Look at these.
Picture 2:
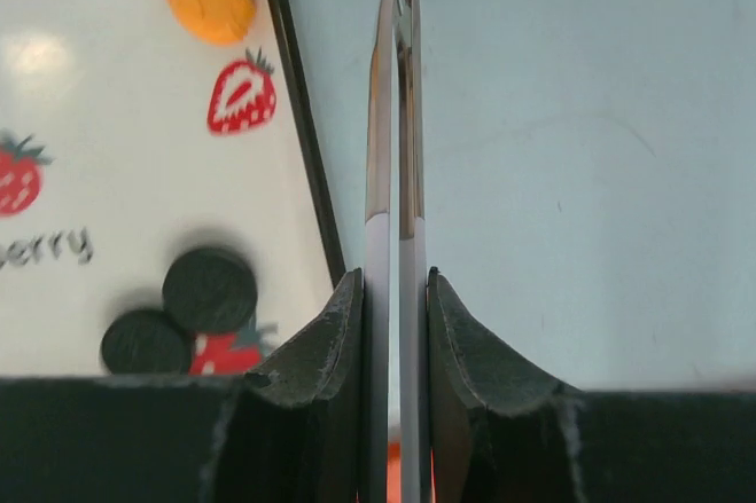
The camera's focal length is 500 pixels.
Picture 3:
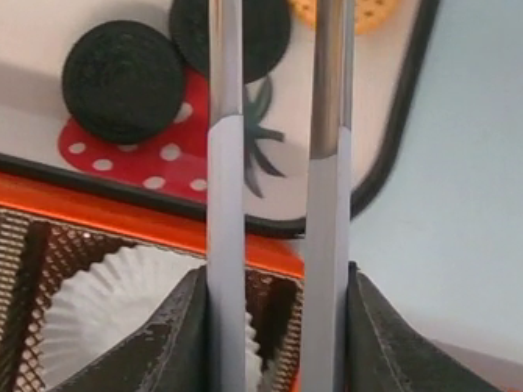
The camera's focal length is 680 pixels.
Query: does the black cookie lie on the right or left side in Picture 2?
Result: left
